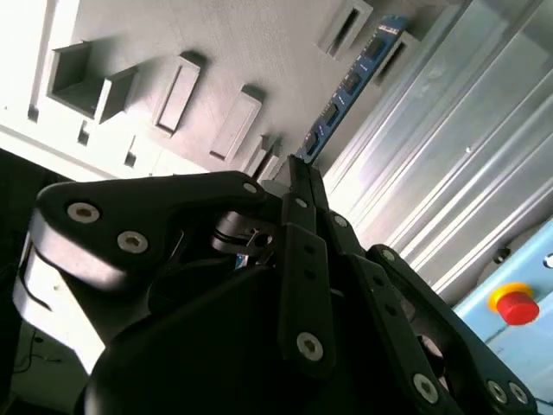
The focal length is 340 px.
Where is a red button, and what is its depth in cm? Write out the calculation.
Location: (517, 309)
Edge pixels: (503, 318), (531, 299)
Size in the image = √((531 − 503)² + (318 − 299)²) = 34 px
True size ≈ 2.8 cm
Distance from the camera = focal length × true size / size in the image = 340 × 2.8 / 34 = 28.0 cm
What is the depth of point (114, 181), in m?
0.088
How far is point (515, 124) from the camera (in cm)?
26.0
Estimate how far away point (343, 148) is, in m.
0.269
